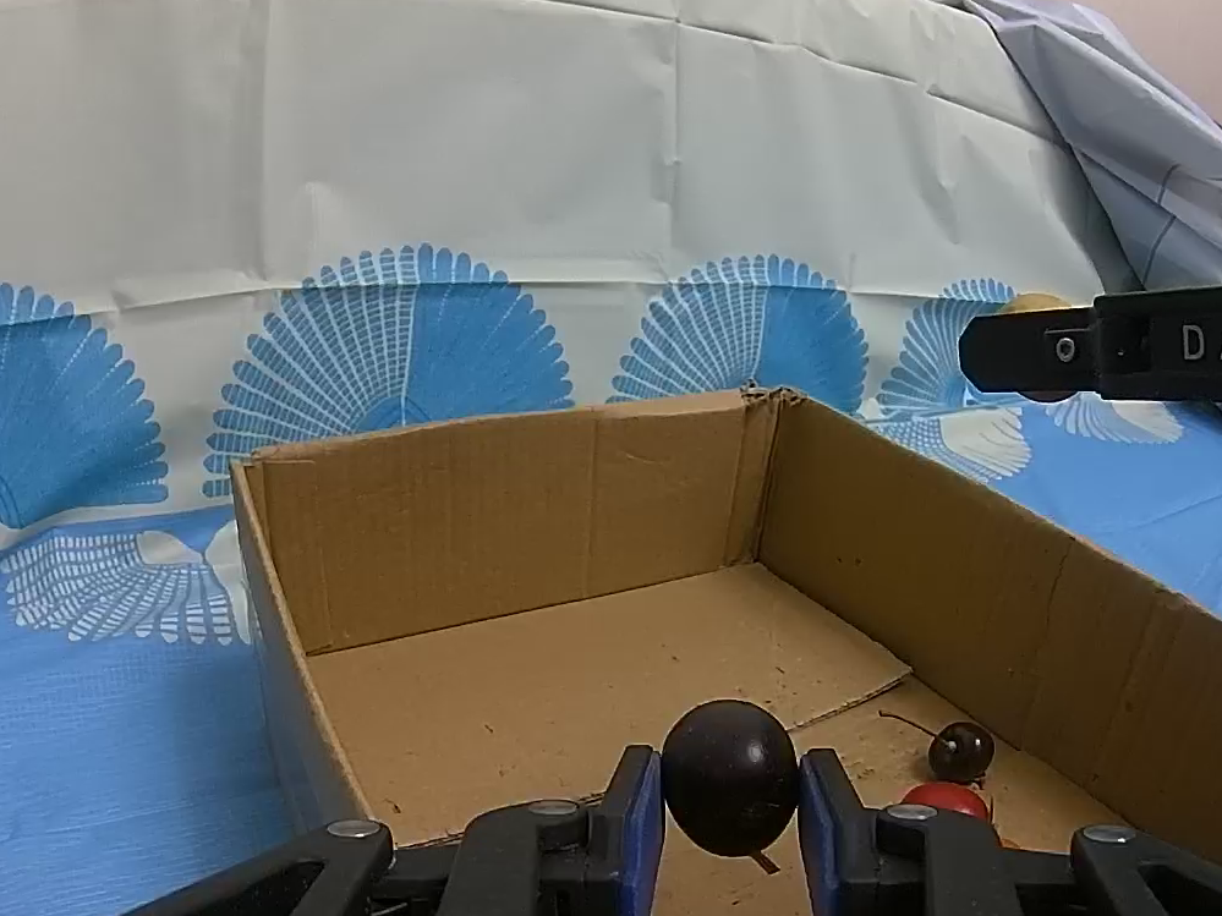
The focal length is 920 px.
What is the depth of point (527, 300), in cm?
62.5
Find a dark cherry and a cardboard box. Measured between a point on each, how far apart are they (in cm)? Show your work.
Dark cherry: at (730, 778), depth ≈ 13.9 cm
Cardboard box: at (486, 607), depth ≈ 43.1 cm
Gap across the image ≈ 12.0 cm
Depth gap = 43.1 - 13.9 = 29.2 cm
Straight-line distance = √(gap across the image² + depth gap²) = √(12.0² + 29.2²) = 31.6 cm
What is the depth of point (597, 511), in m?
0.44
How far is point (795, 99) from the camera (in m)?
0.72
